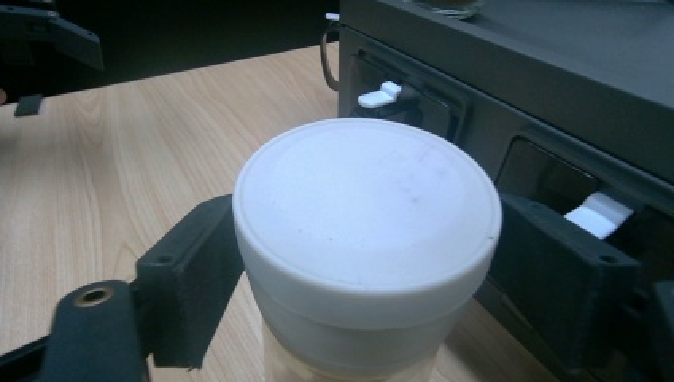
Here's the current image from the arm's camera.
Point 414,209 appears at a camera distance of 7.7 centimetres.
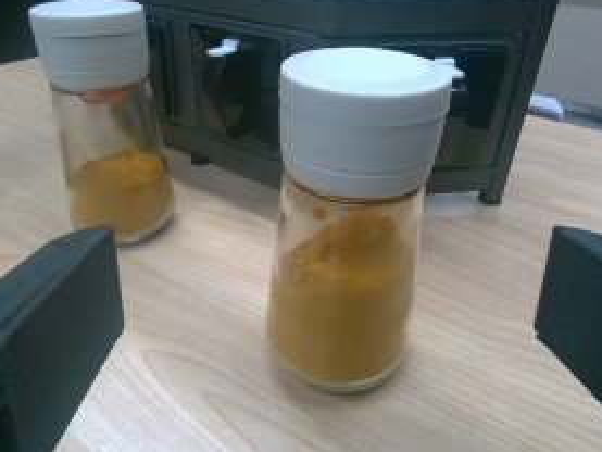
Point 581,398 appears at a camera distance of 24.3 centimetres.
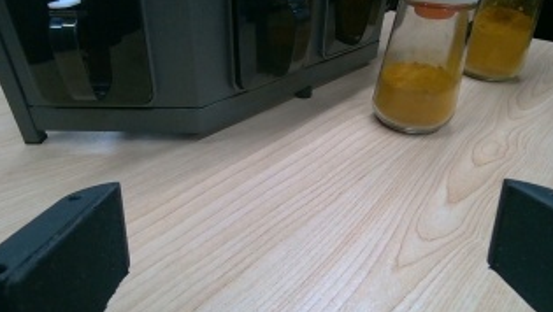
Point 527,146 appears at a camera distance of 31.2 centimetres.
